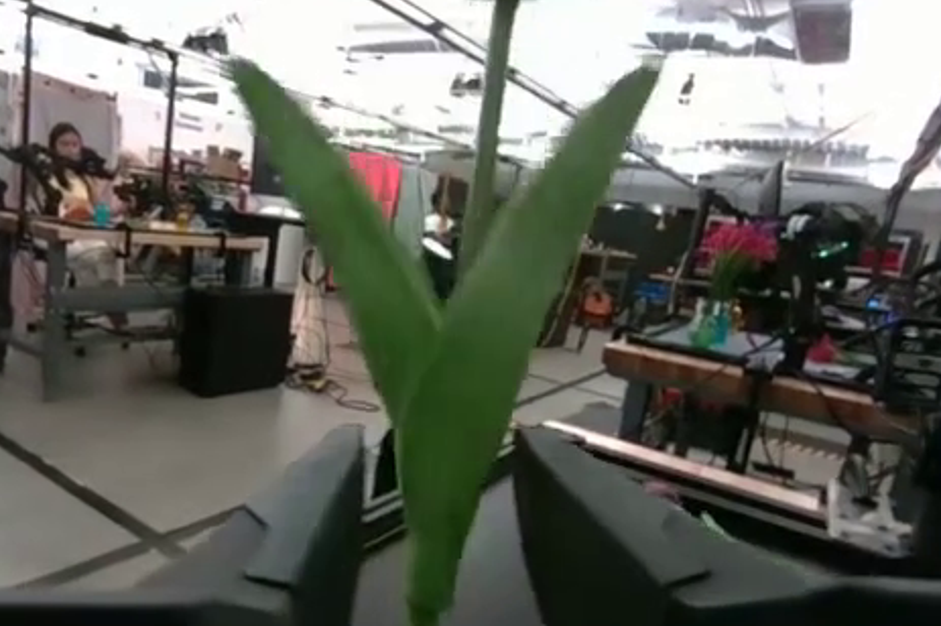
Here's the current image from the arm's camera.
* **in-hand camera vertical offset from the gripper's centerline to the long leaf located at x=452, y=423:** up 16 mm
